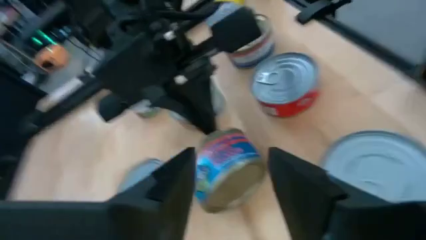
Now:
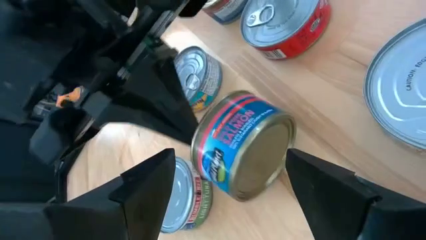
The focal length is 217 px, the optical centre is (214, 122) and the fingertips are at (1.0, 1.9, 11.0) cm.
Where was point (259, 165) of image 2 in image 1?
[231, 189]
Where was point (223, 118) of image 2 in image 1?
[218, 145]
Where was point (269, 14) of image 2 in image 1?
[275, 79]
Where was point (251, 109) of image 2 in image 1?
[241, 147]
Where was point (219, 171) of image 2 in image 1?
[203, 183]
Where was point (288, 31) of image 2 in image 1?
[285, 98]
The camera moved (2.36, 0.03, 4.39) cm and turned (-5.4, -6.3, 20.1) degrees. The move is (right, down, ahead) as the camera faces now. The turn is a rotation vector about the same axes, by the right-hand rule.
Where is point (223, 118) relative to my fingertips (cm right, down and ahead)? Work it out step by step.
Same point in image 1: (218, 145)
Lens distortion: small
With the camera's turn undone = (218, 145) rotated by (5.4, 6.3, -20.1) degrees = (246, 118)
Shift in x = 246 - 223 = 23 px
Pixels from centre = 246 - 214 = 32 px
Depth = (focal length * move right - pixels from centre * move ahead) / shift = (217 * 2.36 - 32 * 4.39) / 23 = (512.12 - 140.48) / 23 = 371.64 / 23 = 16.2 cm
Right of the camera = (x - centre x) * depth / focal length = (223 - 214) * 16.2 / 217 = 0.7 cm
Down from the camera = (y - centre y) * depth / focal length = (118 - 122) * 16.2 / 217 = -0.3 cm
From the fingertips = (right, down, depth) - fingertips = (0.7, -0.3, 16.2) - (1.0, 1.9, 11.0) = (-0.3, -2.2, 5.2) cm
Would the fingertips close on that exact spot? no
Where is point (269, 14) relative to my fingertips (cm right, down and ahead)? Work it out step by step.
Same point in image 1: (275, 79)
Lens distortion: small
With the camera's turn undone = (275, 79) rotated by (5.4, 6.3, -20.1) degrees = (280, 32)
Shift in y = 32 - 14 = 18 px
Pixels from centre = 32 - 122 = -90 px
Depth = (focal length * move down - pixels from centre * move ahead) / shift = (217 * 0.03 - (-90) * 4.39) / 18 = (6.51 - (-395.1)) / 18 = 401.61 / 18 = 22.3 cm
Right of the camera = (x - centre x) * depth / focal length = (269 - 214) * 22.3 / 217 = 5.7 cm
Down from the camera = (y - centre y) * depth / focal length = (14 - 122) * 22.3 / 217 = -11.1 cm
From the fingertips = (right, down, depth) - fingertips = (5.7, -11.1, 22.3) - (1.0, 1.9, 11.0) = (4.7, -13.0, 11.3) cm
Would the fingertips close on that exact spot? no
